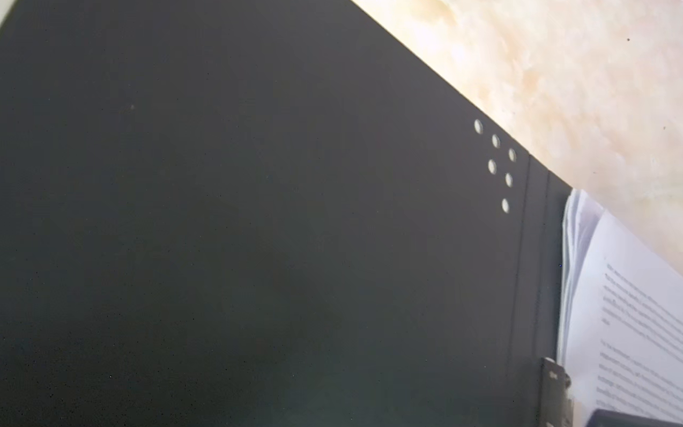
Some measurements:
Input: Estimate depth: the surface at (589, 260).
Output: 9.9 in
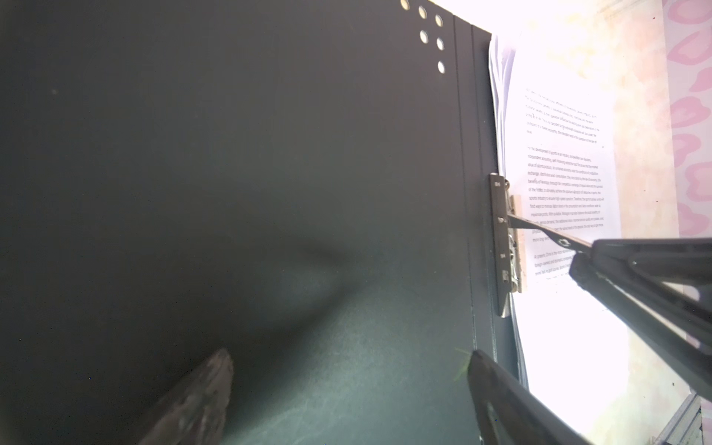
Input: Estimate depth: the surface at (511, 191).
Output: 7.7 in
